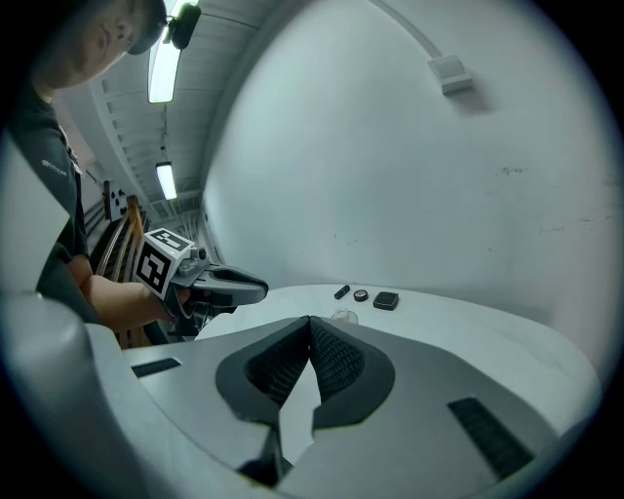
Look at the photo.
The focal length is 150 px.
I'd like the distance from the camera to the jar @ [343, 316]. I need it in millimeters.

308 millimeters

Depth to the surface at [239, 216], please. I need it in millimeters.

1252 millimeters

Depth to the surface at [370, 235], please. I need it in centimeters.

48.7 centimeters

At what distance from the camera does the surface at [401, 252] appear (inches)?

16.9 inches

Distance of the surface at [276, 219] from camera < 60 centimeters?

No

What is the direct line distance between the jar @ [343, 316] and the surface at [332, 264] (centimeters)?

35.2 centimeters

